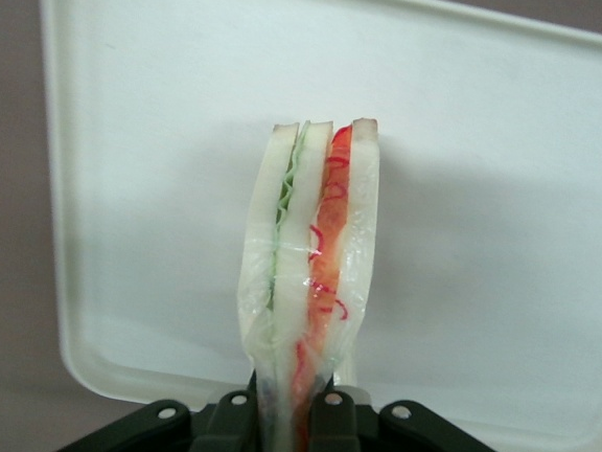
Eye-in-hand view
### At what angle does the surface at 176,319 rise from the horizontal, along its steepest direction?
Approximately 0°.

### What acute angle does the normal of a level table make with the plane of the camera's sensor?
Approximately 71°.

